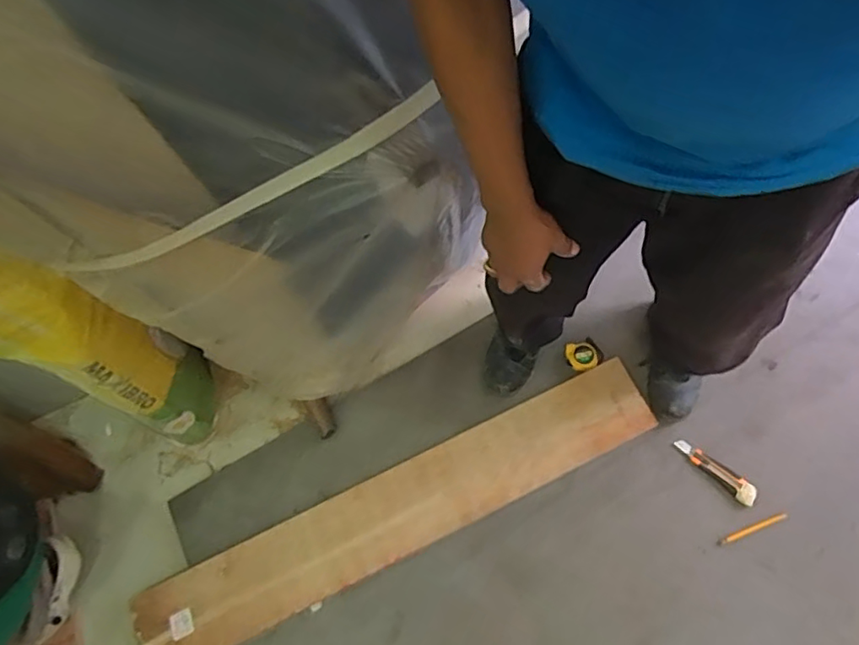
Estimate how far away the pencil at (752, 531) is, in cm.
116.8
